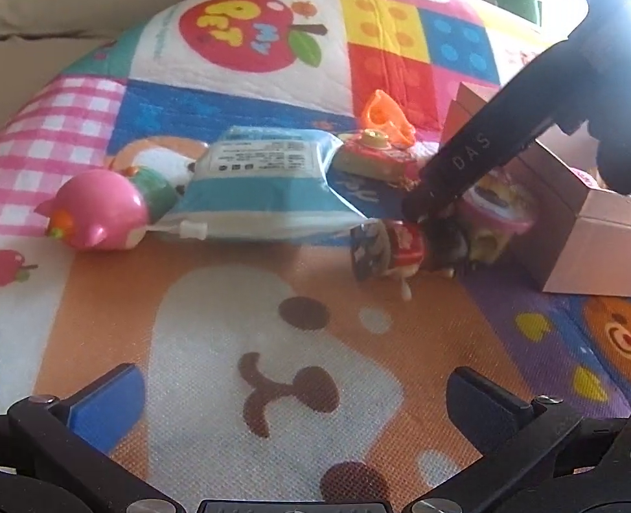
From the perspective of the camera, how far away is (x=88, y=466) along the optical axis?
0.070 metres

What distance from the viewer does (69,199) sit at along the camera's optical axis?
20.1cm

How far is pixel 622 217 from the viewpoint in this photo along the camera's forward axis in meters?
0.234

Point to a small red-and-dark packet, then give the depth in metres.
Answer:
(389, 250), 0.219 metres

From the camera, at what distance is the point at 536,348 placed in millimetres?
219

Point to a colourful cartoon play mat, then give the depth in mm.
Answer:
(226, 331), 195 mm

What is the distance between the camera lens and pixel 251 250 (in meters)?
0.245

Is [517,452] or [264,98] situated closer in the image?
[517,452]

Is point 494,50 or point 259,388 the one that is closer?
point 259,388

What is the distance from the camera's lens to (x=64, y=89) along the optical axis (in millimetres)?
322

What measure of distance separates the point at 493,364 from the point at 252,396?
4.33 inches

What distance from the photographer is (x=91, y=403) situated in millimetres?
103

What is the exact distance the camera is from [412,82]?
47.0cm

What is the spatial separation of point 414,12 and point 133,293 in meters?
0.480

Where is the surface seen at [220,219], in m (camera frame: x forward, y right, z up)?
(0.217, -0.043, 0.017)

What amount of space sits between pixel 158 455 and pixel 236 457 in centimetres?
2.5

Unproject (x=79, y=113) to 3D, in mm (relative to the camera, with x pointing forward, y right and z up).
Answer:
(305, -167, 102)

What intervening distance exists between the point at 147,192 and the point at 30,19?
40.95 inches

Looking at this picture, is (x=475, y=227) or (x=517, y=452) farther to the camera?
(x=475, y=227)
